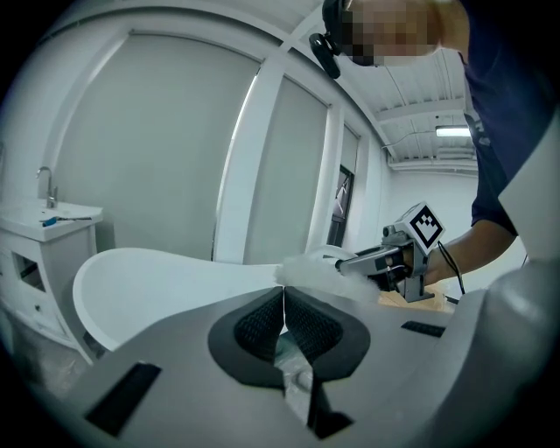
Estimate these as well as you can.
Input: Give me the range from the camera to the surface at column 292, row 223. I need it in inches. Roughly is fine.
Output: About 52 in from the camera.
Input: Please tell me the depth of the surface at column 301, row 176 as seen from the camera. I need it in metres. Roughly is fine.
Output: 1.29 m, roughly.
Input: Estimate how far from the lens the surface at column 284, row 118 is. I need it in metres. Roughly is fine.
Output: It's about 1.09 m away.
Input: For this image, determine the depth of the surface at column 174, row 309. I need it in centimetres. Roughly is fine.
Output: 51 cm from the camera.
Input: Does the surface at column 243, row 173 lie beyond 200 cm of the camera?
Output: No
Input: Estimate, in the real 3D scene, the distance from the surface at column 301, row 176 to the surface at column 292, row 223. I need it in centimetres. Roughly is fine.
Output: 49 cm or so.
